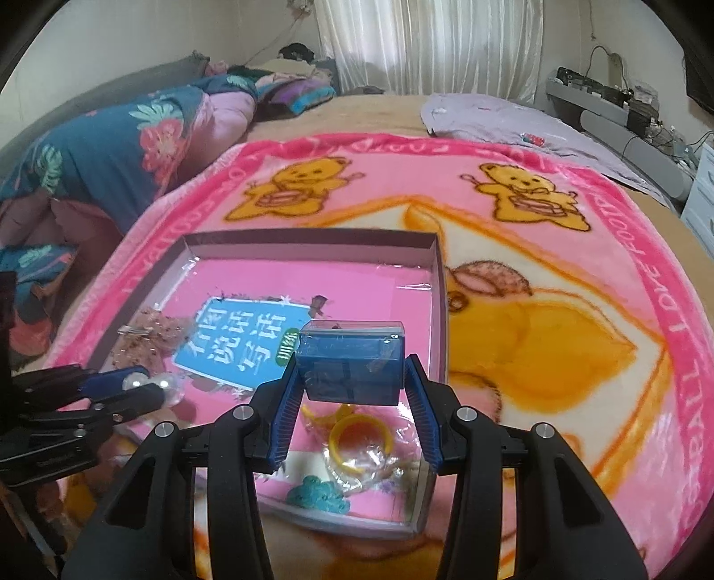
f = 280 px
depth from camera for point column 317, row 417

~16.3 cm.

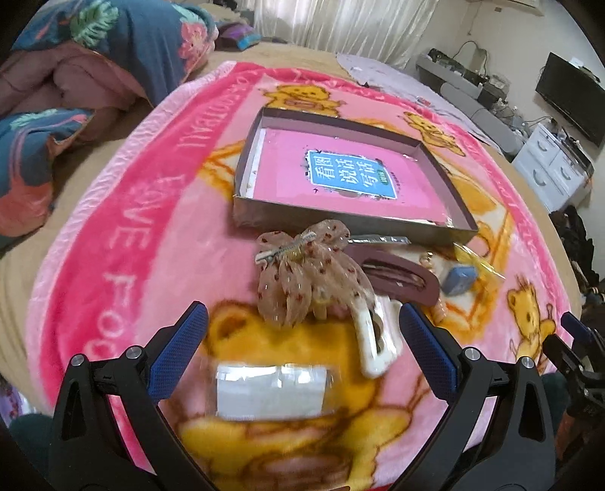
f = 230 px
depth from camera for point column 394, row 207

~28.8 cm.

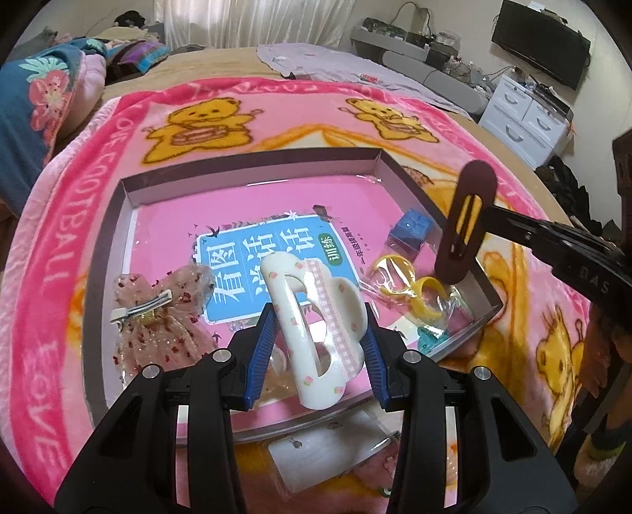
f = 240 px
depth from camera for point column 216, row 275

~17.6 cm.

